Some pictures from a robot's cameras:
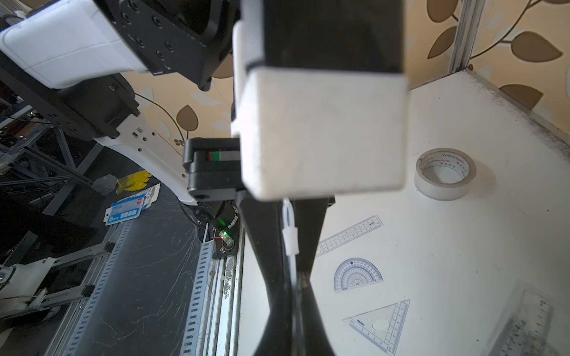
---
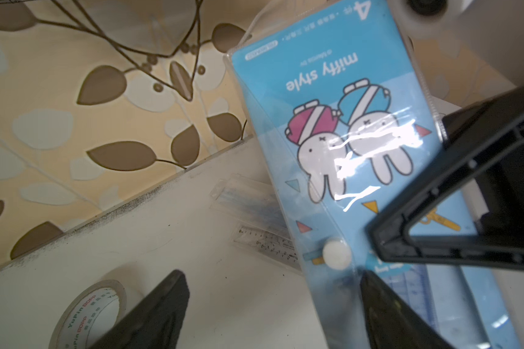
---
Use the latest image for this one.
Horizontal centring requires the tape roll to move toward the right.
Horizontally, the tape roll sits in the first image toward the right.
